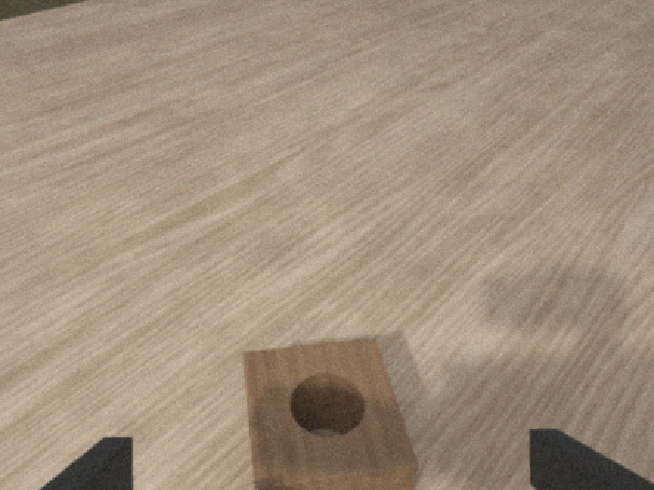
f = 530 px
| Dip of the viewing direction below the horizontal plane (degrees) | 39 deg |
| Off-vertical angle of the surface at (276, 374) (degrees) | 90 deg |
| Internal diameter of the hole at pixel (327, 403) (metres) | 0.033 m |
